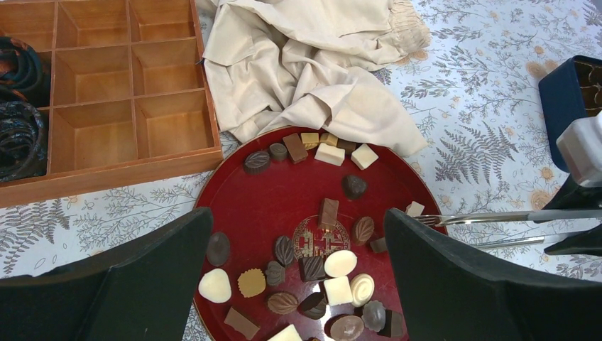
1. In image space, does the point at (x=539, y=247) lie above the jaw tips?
No.
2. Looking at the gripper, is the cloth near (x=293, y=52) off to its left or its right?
Left.
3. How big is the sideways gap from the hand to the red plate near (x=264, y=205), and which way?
4.4 centimeters left.
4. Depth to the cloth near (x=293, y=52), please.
Approximately 42.0 centimeters.
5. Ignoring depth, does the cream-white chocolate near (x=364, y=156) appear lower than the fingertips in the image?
No.
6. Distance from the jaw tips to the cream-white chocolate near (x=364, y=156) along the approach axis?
Approximately 19.1 centimeters.
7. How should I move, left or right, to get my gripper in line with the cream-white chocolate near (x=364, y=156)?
Right.
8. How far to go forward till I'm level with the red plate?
Approximately 12.5 centimeters.
